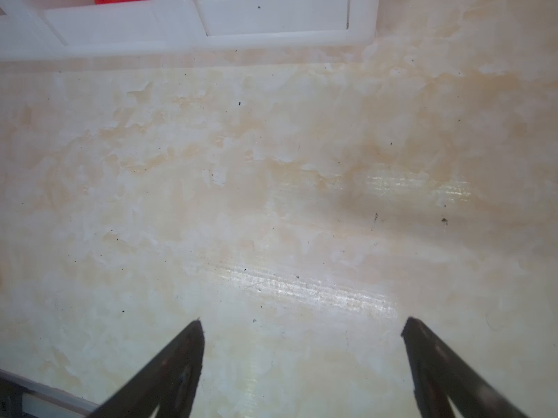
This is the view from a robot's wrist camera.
range point (337,124) to point (476,216) (centimetres)	11.2
depth at point (475,44) (centimetres)	13.5
deeper of point (252,142) and point (166,214)	point (166,214)
point (160,378) depth (centimetres)	7.3
lens-to-point (337,124) distance (centimetres)	16.7
depth to point (476,216) (centimetres)	14.5
